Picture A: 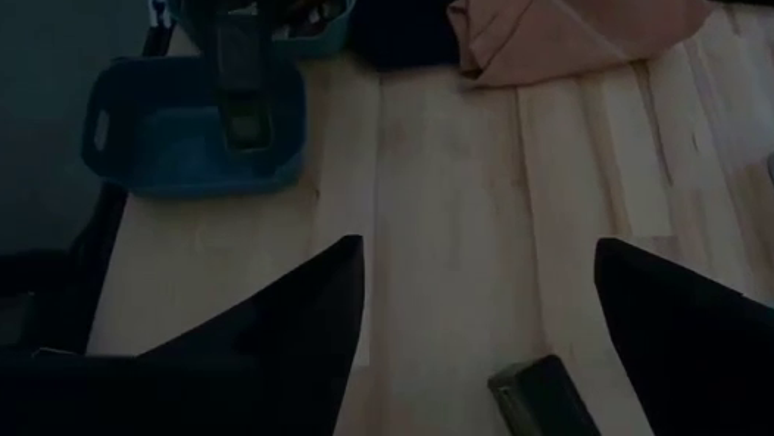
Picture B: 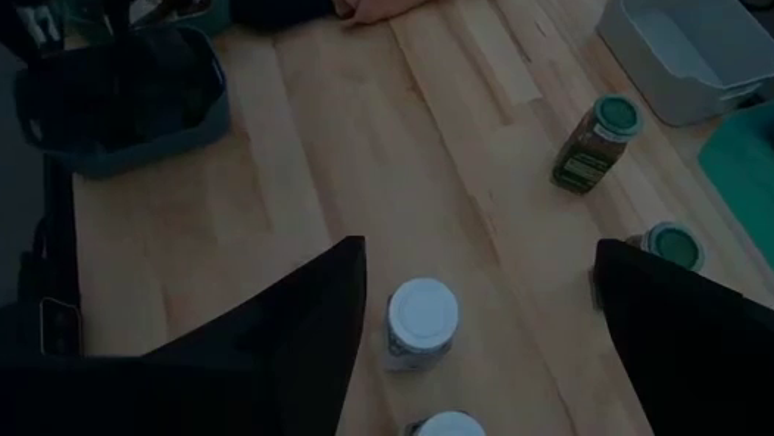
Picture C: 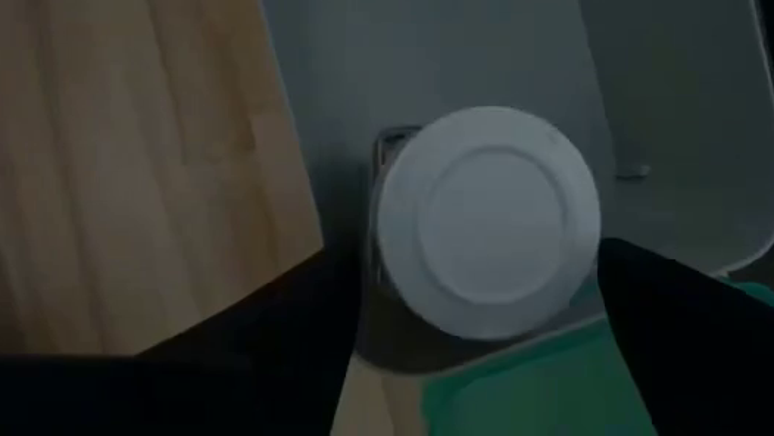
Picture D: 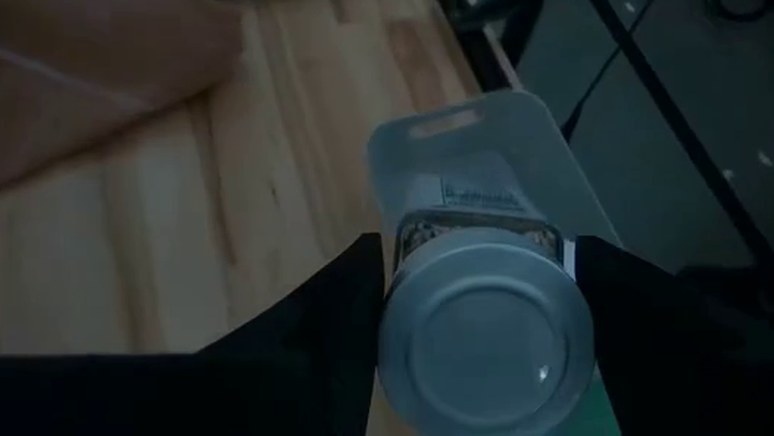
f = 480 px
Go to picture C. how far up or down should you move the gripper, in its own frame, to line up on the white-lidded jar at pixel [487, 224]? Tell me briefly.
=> I'd say 0.6 inches up.
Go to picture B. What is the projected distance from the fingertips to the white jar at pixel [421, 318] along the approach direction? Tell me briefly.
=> 6.1 inches from the fingertips.
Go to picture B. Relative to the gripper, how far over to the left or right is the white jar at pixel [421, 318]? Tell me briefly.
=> 1.0 inches to the left, roughly.
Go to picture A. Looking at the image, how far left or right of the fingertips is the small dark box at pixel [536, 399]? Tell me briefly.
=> My estimate is 1.7 inches to the right.
